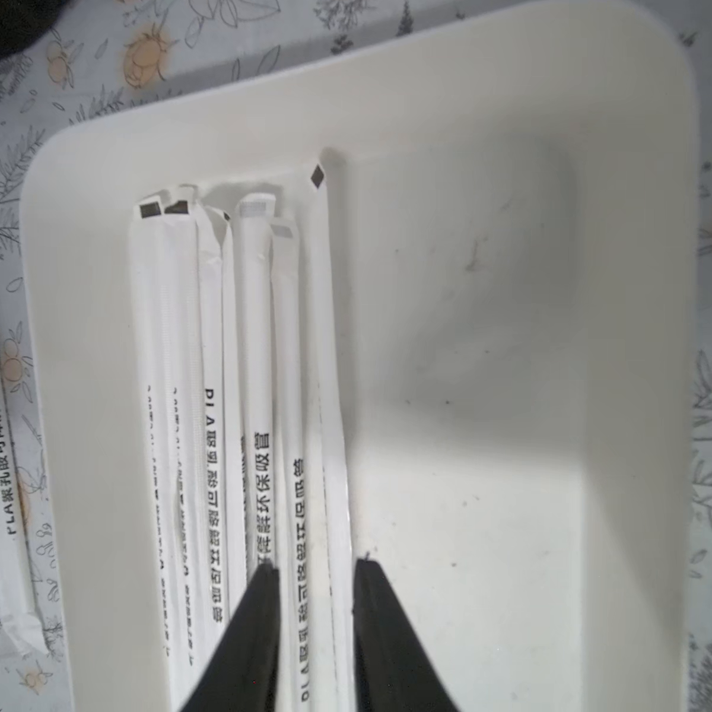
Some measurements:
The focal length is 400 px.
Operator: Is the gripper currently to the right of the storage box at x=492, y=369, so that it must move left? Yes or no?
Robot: no
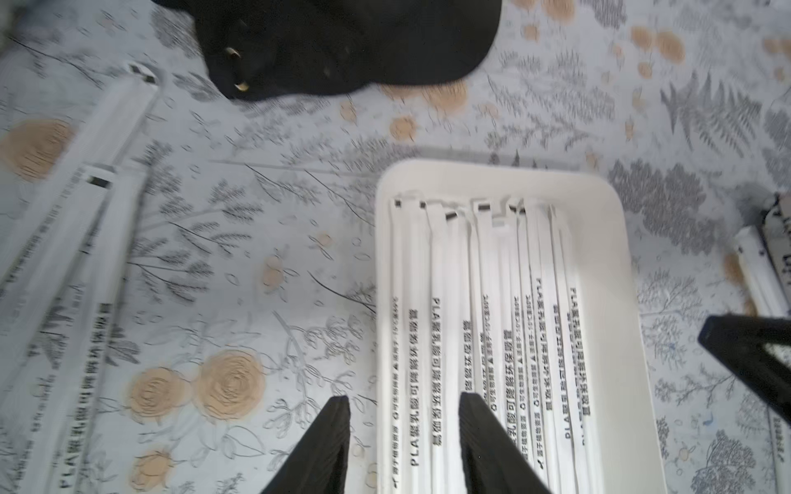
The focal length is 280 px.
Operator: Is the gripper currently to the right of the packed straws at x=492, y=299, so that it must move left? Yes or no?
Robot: no
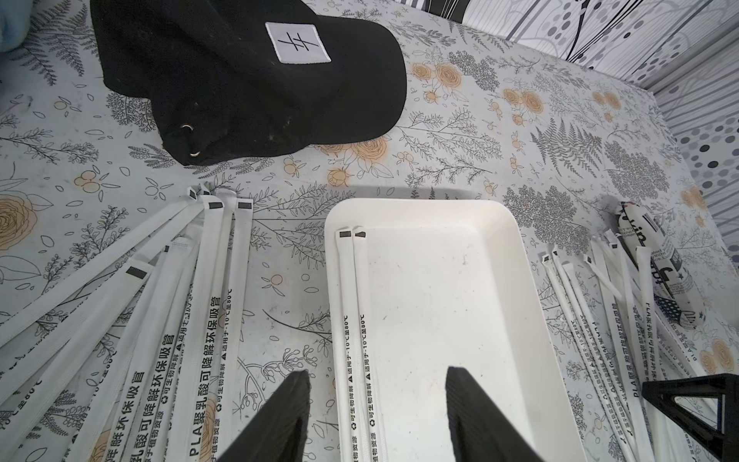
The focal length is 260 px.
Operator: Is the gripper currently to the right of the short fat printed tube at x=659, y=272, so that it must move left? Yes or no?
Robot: no
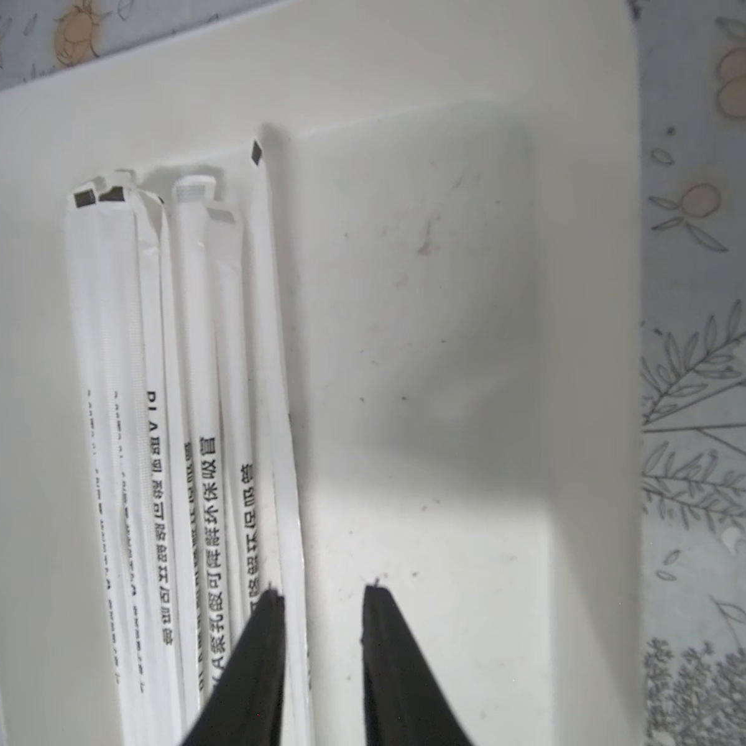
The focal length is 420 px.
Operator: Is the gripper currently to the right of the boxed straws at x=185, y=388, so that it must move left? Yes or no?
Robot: yes
